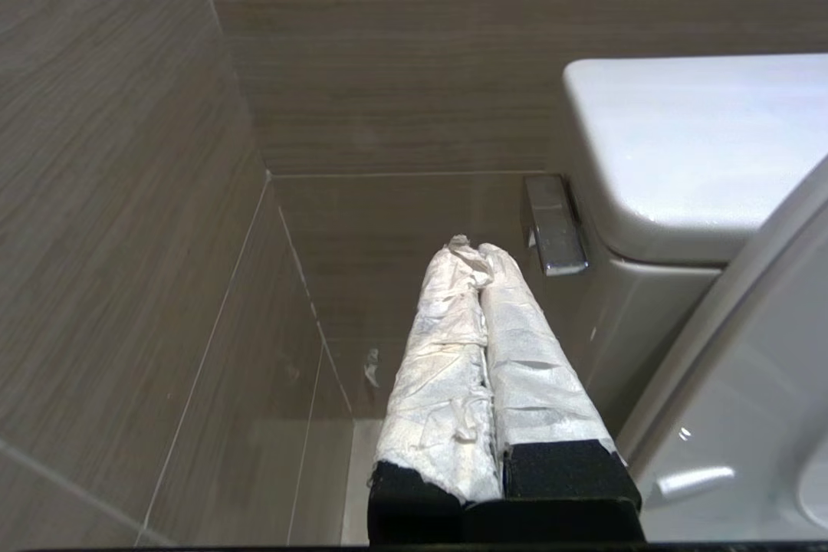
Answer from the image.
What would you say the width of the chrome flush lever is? approximately 2.9 centimeters
